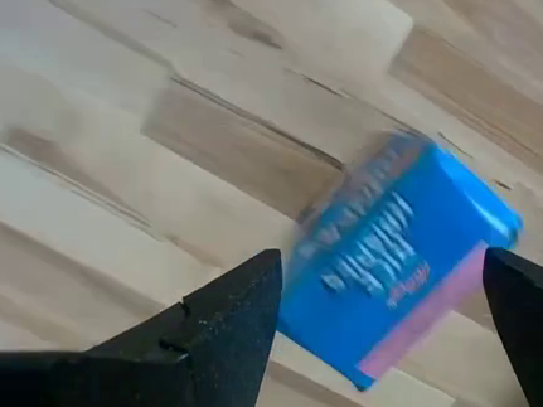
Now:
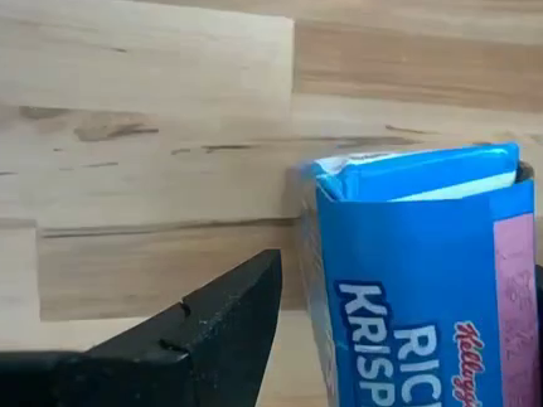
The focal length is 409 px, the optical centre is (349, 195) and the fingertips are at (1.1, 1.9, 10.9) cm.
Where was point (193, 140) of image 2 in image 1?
[299, 67]
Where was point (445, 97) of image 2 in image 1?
[495, 136]
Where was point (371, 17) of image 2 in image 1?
[470, 46]
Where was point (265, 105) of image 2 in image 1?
[363, 70]
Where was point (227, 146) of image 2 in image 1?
[320, 85]
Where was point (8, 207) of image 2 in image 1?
[160, 46]
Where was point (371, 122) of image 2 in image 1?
[429, 124]
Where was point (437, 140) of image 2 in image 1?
[470, 163]
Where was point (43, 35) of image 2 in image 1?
out of view
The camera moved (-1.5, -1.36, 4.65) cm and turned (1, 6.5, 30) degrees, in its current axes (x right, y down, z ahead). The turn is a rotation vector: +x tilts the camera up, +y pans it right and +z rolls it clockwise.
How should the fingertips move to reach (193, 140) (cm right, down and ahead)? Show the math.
Match in image 1: (299, 67)
Lens distortion: small
Without the rotation = (299, 67) rotated by (-1, -6.5, -30) degrees = (196, 126)
Parallax in y = 126 - 140 = -14 px
Pixels from centre = 126 - 195 = -69 px
Depth = (focal length * move down - pixels from centre * move ahead) / parallax = (409 * (-1.36) - (-69) * 4.65) / (-14) = (-556.24 - (-320.85)) / (-14) = -235.39 / (-14) = 16.8 cm
Right of the camera = (x - centre x) * depth / focal length = (193 - 349) * 16.8 / 409 = -6.4 cm
Down from the camera = (y - centre y) * depth / focal length = (140 - 195) * 16.8 / 409 = -2.3 cm
From the fingertips = (right, down, depth) - fingertips = (-6.4, -2.3, 16.8) - (1.1, 1.9, 10.9) = (-7.5, -4.2, 5.9) cm
Between the fingers? no
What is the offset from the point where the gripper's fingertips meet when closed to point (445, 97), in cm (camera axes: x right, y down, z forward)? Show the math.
Match in image 1: (495, 136)
Lens distortion: small
Without the rotation = (495, 136) rotated by (-1, -6.5, -30) degrees = (401, 93)
Parallax in x = 401 - 445 = -44 px
Pixels from centre = 401 - 349 = 52 px
Depth = (focal length * move right - pixels from centre * move ahead) / parallax = (409 * (-1.5) - 52 * 4.65) / (-44) = (-613.5 - 241.8) / (-44) = -855.3 / (-44) = 19.4 cm
Right of the camera = (x - centre x) * depth / focal length = (445 - 349) * 19.4 / 409 = 4.6 cm
Down from the camera = (y - centre y) * depth / focal length = (97 - 195) * 19.4 / 409 = -4.6 cm
From the fingertips = (right, down, depth) - fingertips = (4.6, -4.6, 19.4) - (1.1, 1.9, 10.9) = (3.5, -6.5, 8.5) cm
Between the fingers? no
